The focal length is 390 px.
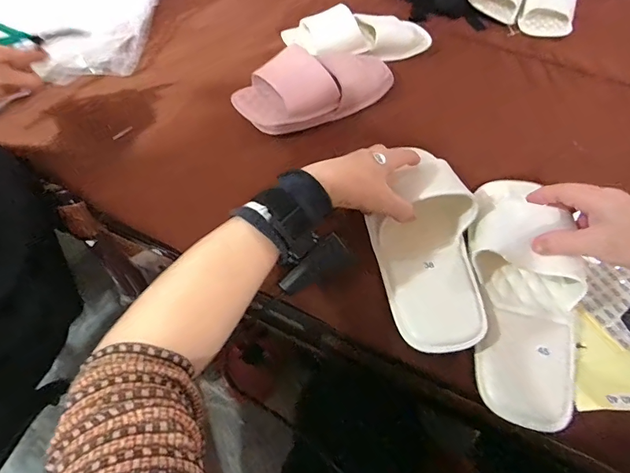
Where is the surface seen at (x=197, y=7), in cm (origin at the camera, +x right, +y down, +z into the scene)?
(-22.1, -43.0, 74.2)

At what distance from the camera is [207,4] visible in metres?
0.754

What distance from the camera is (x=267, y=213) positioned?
12.37 inches

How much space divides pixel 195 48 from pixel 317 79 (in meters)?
0.272

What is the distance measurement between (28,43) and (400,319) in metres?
0.539

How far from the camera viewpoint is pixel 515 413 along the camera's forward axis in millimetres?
340

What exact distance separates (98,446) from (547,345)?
37.1cm

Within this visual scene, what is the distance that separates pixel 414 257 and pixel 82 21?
2.123 feet

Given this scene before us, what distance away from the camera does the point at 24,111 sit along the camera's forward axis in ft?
1.772

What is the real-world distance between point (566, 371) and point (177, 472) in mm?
345

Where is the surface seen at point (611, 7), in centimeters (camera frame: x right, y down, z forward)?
(62.9, -48.6, 83.8)

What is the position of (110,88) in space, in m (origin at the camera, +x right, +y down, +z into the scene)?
(-0.299, -0.217, 0.578)

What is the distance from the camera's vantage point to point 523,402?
0.347 metres

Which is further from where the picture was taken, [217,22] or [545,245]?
[217,22]

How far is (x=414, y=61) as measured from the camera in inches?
26.85

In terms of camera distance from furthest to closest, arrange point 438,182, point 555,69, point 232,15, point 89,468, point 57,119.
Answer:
point 232,15 → point 555,69 → point 57,119 → point 438,182 → point 89,468

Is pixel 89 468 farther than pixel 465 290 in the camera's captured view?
No

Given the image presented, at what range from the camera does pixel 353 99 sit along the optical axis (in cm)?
54.7

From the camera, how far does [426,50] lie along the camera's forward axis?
679 millimetres

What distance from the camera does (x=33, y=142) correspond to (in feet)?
1.654

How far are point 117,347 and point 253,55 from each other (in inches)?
22.27

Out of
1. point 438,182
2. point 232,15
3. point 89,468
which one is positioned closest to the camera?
point 89,468

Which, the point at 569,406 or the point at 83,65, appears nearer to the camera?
the point at 569,406
